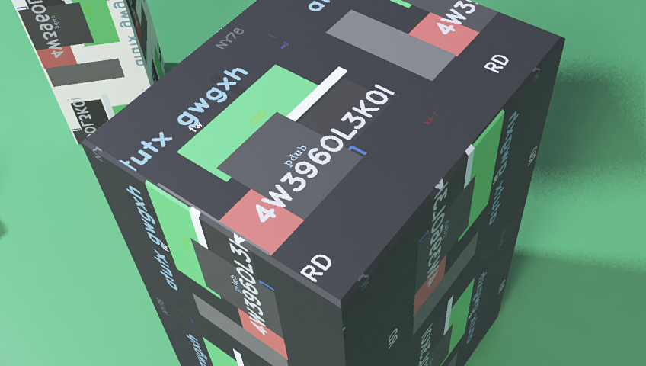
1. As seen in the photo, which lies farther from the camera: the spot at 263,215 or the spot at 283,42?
The spot at 283,42
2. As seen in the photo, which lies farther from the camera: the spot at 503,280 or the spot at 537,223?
The spot at 537,223
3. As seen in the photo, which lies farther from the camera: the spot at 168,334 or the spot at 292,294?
The spot at 168,334
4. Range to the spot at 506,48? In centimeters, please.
~16.4 cm
